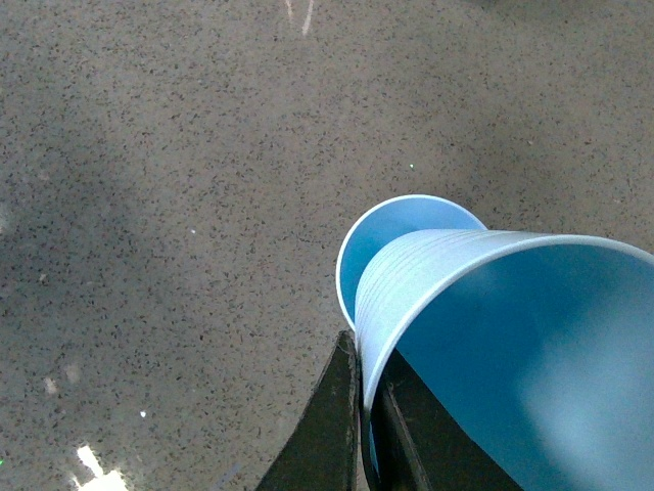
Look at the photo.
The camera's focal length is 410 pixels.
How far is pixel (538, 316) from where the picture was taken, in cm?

Somewhere near 13.1 centimeters.

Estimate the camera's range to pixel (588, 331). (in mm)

It's roughly 115 millimeters from the lens.

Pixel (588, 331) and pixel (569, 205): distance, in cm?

20.1 centimeters or so.

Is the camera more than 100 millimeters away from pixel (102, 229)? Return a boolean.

True

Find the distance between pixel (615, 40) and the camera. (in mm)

About 325 millimeters from the camera.

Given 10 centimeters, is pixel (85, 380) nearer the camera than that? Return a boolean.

False

